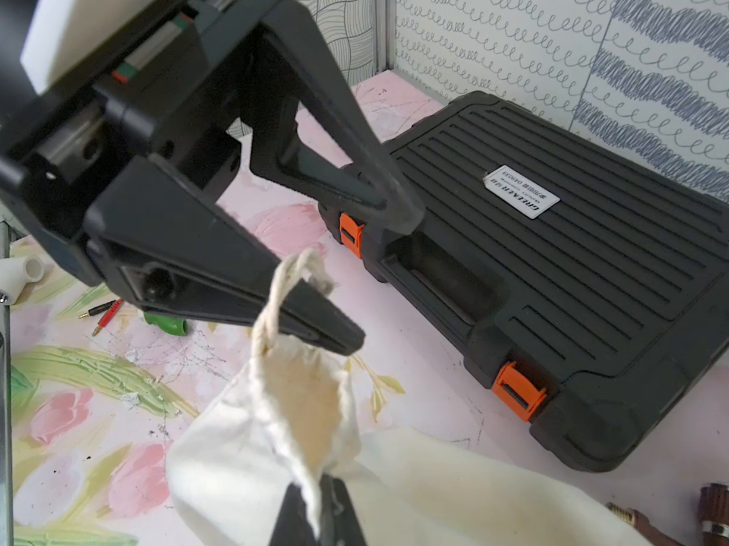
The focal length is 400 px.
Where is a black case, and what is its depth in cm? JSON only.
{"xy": [612, 292], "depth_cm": 33.6}
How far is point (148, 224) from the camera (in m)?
0.097
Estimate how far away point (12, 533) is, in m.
0.369
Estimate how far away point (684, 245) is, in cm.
35.3
